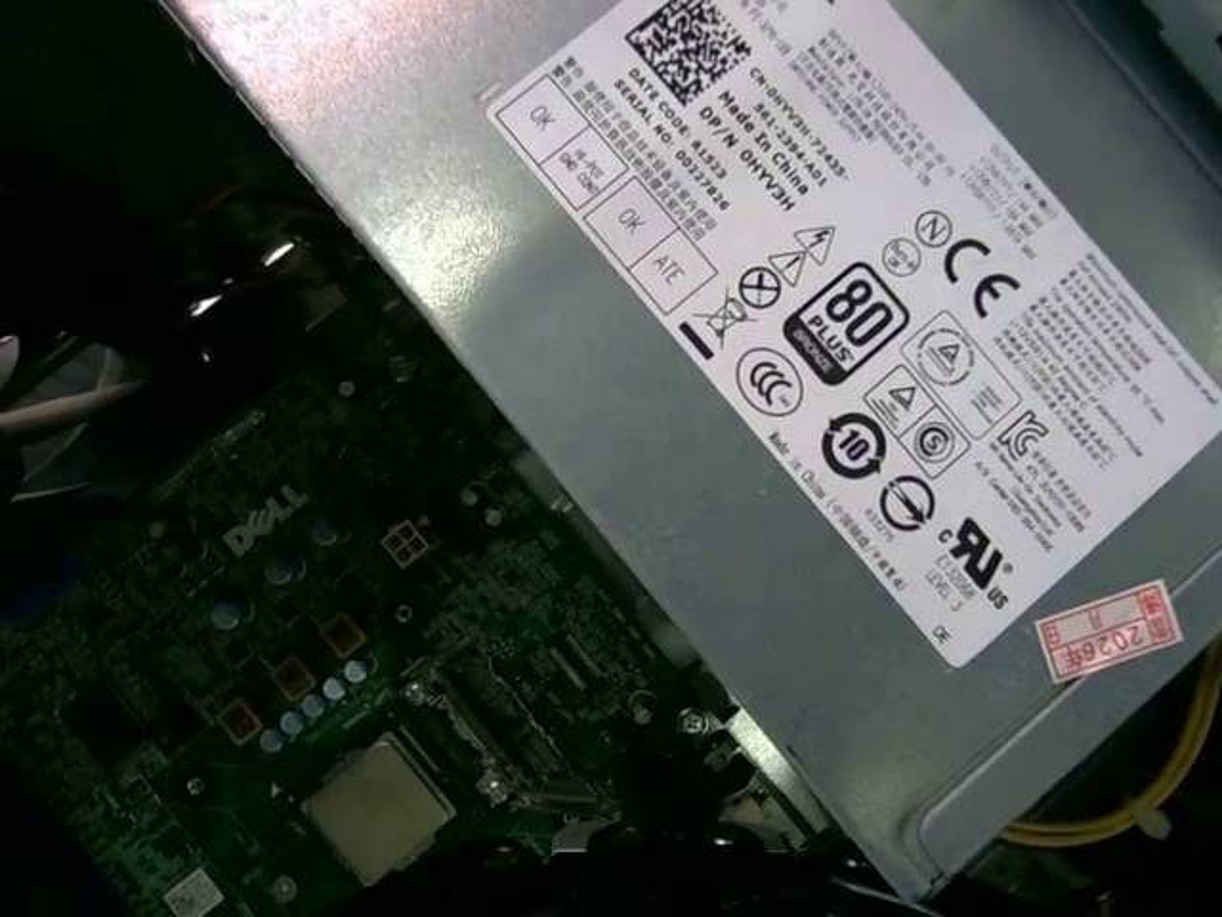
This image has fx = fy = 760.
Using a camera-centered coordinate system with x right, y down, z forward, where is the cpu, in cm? [-6.4, 9.4, 20.8]
